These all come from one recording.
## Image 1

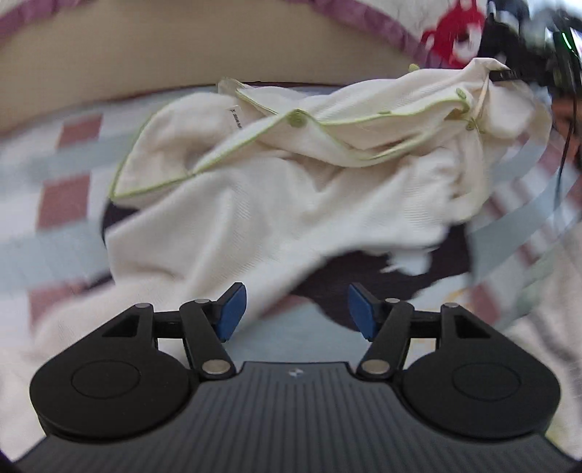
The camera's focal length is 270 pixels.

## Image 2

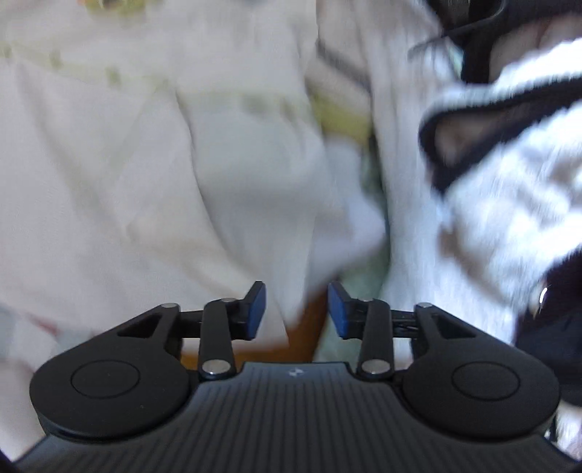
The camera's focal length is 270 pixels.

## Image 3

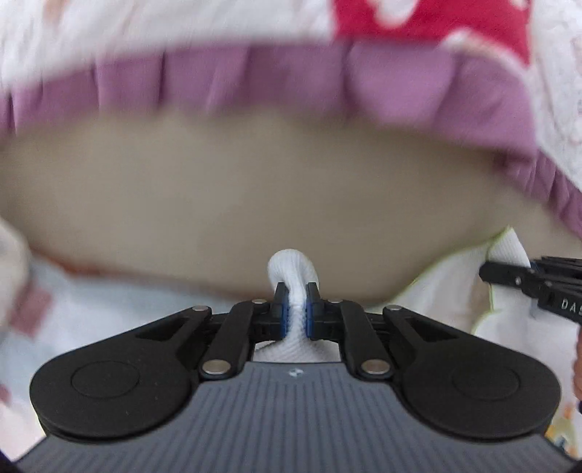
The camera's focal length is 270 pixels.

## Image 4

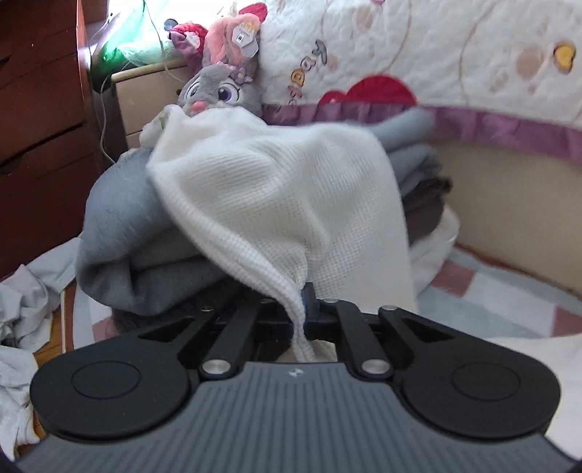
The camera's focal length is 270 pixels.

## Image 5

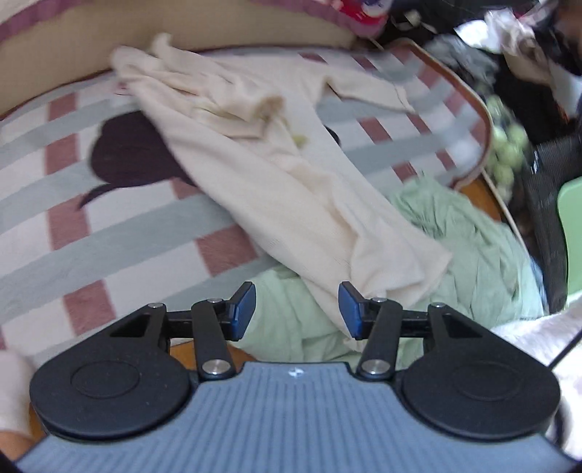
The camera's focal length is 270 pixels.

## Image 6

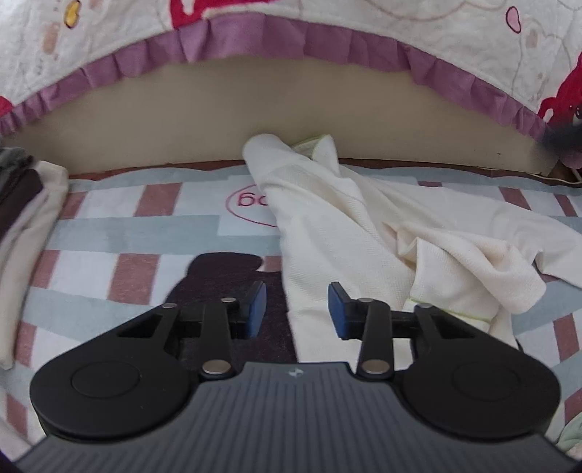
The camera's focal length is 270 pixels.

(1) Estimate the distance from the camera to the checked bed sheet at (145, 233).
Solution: 357mm.
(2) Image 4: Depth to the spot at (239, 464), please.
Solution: Roughly 34mm.
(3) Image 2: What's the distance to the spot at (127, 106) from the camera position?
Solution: The spot at (127, 106) sits about 237mm away.
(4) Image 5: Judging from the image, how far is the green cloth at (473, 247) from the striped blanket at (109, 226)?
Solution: 612mm
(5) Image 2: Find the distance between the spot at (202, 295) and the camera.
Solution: The depth is 241mm.
